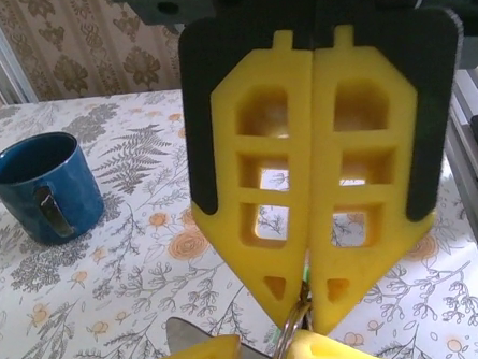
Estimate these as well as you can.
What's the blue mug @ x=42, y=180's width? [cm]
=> 8.2 centimetres
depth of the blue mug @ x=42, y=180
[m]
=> 0.372 metres
